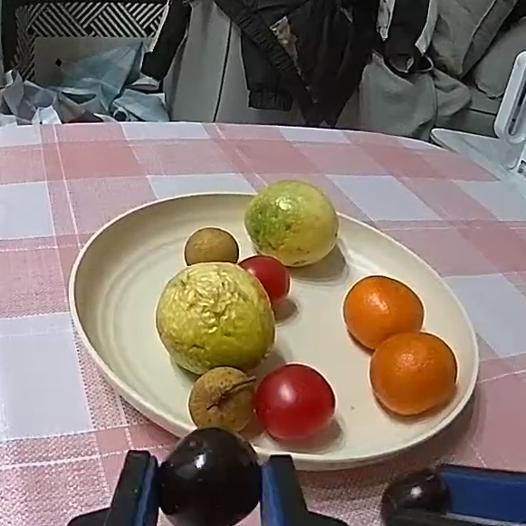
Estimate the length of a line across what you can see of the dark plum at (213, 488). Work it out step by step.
Physical size ≈ 2.4 cm
Edges: (178, 445), (240, 521)
Size in pixels = √((240 − 178)² + (521 − 445)²) = 98 px
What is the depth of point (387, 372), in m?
0.244
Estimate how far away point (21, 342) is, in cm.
25.1
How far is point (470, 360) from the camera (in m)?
0.260
